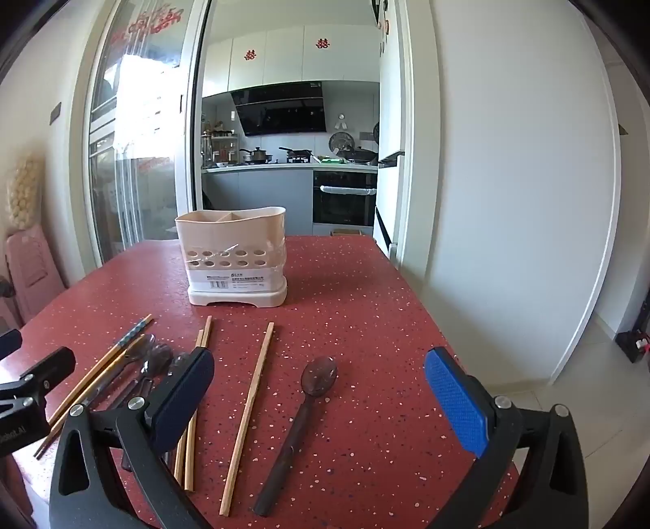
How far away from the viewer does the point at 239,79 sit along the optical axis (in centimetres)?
173.7

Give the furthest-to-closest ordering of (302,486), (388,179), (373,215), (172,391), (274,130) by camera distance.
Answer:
(274,130), (373,215), (388,179), (302,486), (172,391)

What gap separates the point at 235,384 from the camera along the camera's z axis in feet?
0.72

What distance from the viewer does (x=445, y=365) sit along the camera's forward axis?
87mm

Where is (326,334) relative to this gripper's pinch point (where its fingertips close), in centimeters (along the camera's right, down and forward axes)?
(0.9, 3.3, 17.3)

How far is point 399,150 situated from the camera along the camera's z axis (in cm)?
62.2

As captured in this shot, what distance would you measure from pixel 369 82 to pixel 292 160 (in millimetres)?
1047

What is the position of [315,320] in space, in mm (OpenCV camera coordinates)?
(-4, 56, 330)

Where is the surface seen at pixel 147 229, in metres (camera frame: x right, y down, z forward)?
(-0.682, -0.194, 0.818)

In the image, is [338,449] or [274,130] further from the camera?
[274,130]

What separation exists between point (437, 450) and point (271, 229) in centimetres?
30.3

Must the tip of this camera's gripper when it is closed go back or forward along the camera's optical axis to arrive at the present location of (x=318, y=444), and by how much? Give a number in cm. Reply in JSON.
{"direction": "forward", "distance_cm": 3.7}

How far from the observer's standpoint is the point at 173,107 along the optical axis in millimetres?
563

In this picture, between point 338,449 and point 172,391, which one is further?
point 338,449

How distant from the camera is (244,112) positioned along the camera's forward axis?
213.9 centimetres

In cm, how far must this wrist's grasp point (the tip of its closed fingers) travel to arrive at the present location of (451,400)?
7.2

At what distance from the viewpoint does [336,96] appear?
2.02m

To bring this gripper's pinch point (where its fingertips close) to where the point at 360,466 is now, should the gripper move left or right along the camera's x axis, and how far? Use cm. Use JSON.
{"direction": "right", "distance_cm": 3.0}

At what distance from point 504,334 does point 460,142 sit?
586mm

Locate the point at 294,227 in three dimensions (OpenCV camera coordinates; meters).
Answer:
(-0.207, -0.446, 2.163)

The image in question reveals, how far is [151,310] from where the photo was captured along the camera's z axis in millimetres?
328

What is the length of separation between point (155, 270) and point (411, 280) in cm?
61.8

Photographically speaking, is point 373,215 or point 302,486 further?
point 373,215

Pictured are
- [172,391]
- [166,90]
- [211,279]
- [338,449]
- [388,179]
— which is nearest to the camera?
[172,391]

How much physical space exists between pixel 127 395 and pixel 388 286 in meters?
0.41

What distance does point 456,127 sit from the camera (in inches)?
17.19

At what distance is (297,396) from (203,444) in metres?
0.10
